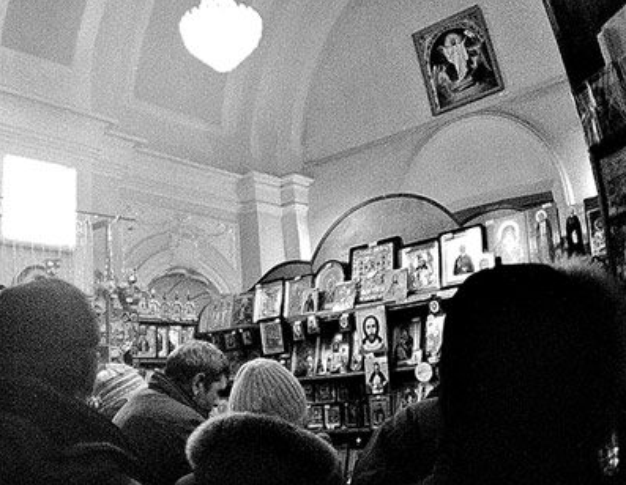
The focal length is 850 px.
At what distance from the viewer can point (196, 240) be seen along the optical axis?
9.82 meters

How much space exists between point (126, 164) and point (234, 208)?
1.74 metres

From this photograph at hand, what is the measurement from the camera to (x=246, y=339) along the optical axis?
797 cm

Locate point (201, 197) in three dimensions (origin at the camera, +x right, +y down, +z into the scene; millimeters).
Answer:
(-1317, -528, 9956)

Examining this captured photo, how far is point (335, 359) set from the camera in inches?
287

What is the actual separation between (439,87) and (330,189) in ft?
6.07

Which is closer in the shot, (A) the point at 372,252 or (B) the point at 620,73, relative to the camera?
(B) the point at 620,73

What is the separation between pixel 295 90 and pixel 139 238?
9.40 ft

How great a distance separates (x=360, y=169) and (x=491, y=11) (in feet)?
7.58

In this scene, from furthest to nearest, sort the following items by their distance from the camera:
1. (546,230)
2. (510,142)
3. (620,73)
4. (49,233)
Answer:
(510,142) > (49,233) > (546,230) > (620,73)

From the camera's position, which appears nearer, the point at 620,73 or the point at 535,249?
the point at 620,73

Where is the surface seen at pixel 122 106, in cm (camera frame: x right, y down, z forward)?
(-210, -151, 922)

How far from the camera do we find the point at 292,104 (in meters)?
10.7

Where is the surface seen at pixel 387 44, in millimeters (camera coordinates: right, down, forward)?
(857, -2318, 10073)

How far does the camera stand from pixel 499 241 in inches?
258

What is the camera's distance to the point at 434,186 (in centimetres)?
962

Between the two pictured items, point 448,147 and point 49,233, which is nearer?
point 49,233

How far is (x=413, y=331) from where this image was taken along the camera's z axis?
6.87m

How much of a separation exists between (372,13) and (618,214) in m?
7.59

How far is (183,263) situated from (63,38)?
2880 mm

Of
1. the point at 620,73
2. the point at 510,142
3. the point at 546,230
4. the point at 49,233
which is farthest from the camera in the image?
the point at 510,142

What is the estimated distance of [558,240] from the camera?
20.2 feet

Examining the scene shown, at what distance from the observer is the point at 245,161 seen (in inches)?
414
